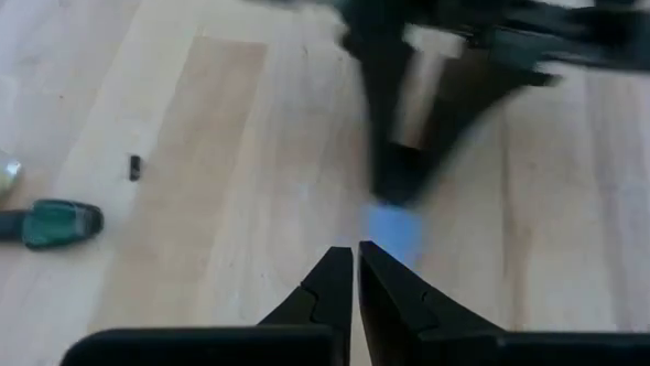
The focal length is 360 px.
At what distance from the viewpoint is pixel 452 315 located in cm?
6.2

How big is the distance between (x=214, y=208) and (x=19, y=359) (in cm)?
10.8

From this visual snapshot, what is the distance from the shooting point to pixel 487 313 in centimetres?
15.9

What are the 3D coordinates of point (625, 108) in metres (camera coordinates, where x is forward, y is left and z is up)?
(0.199, -0.166, 0.041)

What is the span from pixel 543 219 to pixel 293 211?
0.405 feet

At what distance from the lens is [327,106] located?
0.20m

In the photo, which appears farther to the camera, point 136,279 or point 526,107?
point 526,107

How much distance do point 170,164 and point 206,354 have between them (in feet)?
0.57

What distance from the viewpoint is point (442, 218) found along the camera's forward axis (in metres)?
0.18

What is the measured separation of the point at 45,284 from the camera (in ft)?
0.55

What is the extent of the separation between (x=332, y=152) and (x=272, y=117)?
0.132ft

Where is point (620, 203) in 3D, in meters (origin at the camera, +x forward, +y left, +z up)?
(0.178, -0.147, -0.010)

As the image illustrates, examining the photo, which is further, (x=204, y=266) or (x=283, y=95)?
(x=283, y=95)

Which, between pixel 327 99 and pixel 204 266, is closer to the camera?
pixel 204 266

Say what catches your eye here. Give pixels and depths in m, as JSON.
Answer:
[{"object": "green bottle", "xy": [58, 223], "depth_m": 0.165}]

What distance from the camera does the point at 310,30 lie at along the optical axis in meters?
0.23

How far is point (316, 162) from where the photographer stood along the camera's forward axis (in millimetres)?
190

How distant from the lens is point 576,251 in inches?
6.66
